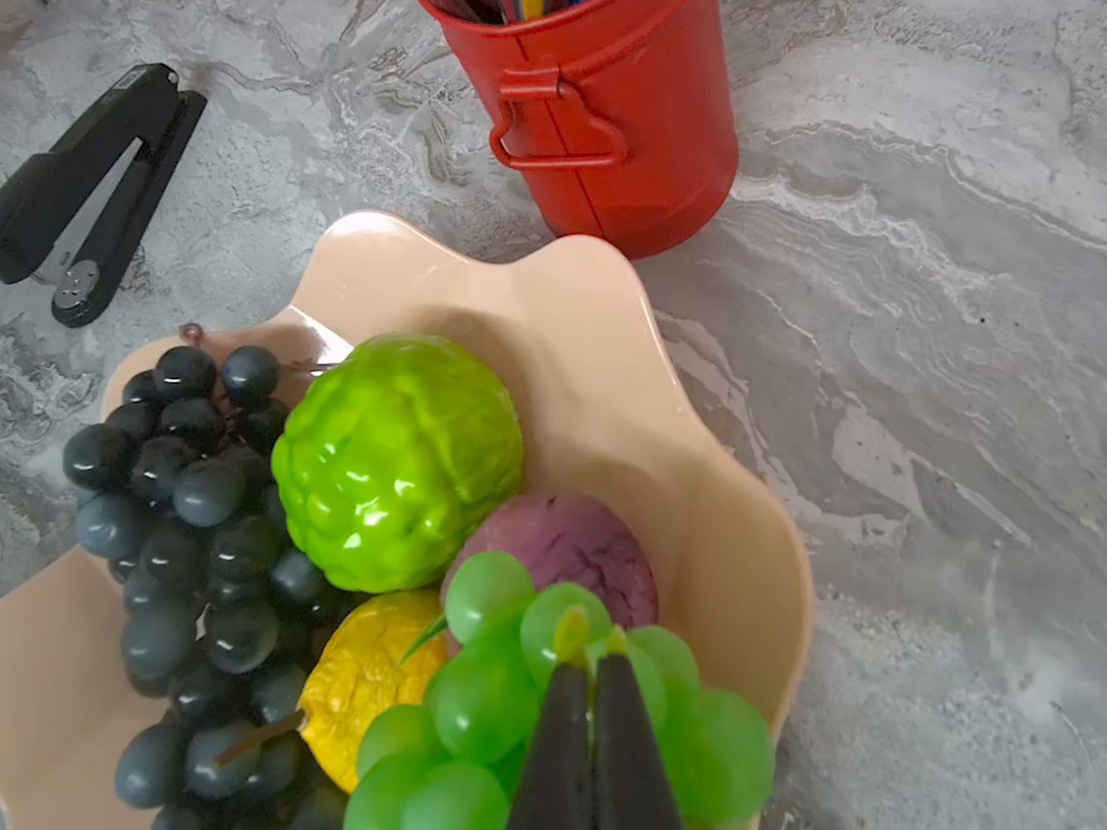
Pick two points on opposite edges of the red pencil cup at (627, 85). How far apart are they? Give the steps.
Physical size: about 8.4 cm
Edges: (490, 144), (723, 45)
Size in pixels = sqrt((723 - 490)^2 + (144 - 45)^2) = 253 px
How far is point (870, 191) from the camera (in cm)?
25.6
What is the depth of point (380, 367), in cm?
19.0
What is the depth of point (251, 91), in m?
0.41
